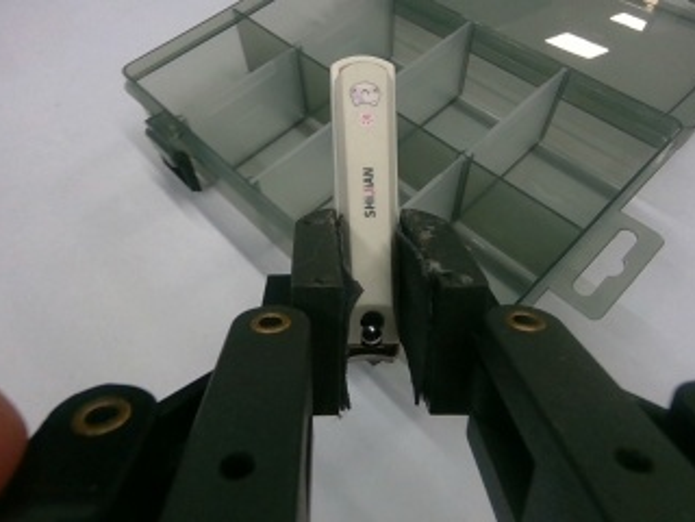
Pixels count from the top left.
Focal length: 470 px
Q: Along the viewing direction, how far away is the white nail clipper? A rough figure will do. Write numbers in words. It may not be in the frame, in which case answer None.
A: Ten centimetres
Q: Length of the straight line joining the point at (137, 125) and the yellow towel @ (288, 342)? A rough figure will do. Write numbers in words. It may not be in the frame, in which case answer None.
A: None
